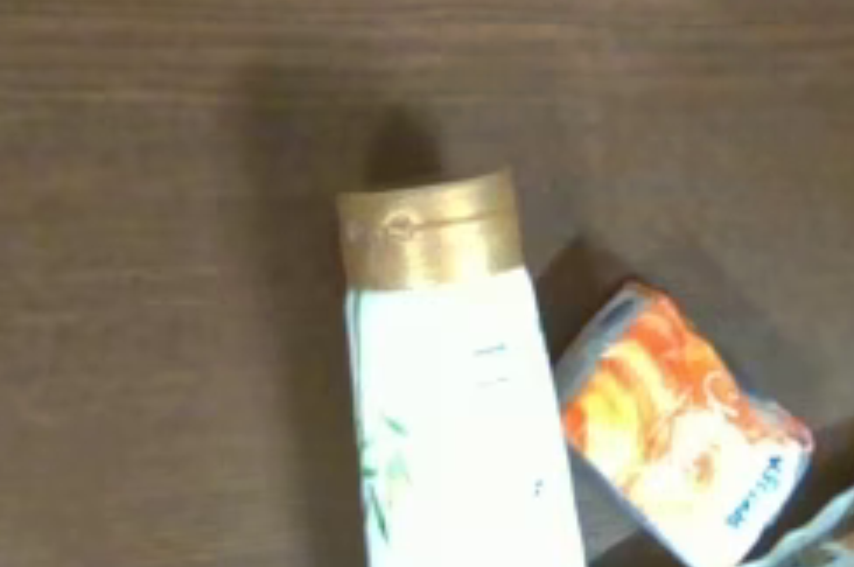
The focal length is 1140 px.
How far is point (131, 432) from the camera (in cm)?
31.6
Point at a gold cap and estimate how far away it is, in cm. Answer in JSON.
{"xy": [428, 236], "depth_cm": 28.8}
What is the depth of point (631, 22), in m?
0.347
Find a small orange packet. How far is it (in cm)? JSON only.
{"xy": [701, 453], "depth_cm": 32.4}
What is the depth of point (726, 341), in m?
0.358
